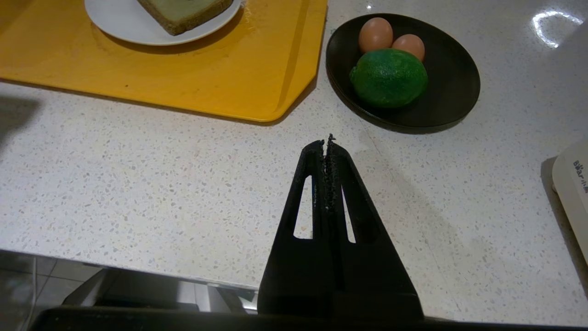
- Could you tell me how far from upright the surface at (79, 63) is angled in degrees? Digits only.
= 88
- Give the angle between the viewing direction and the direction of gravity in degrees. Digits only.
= 26
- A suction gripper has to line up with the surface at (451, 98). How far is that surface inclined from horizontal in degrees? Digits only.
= 16
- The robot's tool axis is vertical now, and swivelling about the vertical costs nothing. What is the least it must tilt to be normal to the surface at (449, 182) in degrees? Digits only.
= 0
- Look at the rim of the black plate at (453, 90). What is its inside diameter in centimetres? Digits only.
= 17.9
